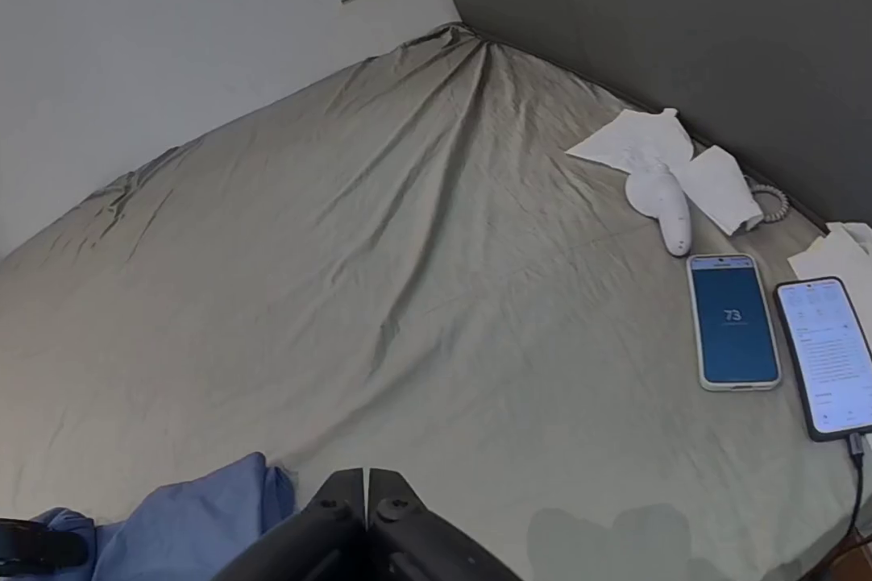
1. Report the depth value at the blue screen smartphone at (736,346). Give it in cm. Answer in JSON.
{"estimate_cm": 30.6}
